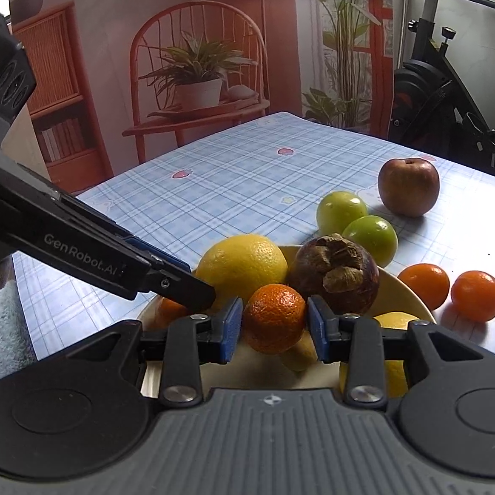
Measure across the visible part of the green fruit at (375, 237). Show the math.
Actual size ~ 4.1 cm
Endpoints: (354, 220), (395, 253)
Size in pixels = sqrt((395 - 354)**2 + (253 - 220)**2) = 53 px
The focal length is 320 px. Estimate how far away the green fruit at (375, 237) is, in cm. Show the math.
Depth = focal length * actual size / size in pixels = 320 * 4.1 / 53 = 24.8 cm
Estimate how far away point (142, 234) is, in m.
0.327
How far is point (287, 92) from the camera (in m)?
0.966
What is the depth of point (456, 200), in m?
0.332
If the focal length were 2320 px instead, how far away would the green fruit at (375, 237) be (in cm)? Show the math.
Depth = focal length * actual size / size in pixels = 2320 * 4.1 / 53 = 179.5 cm
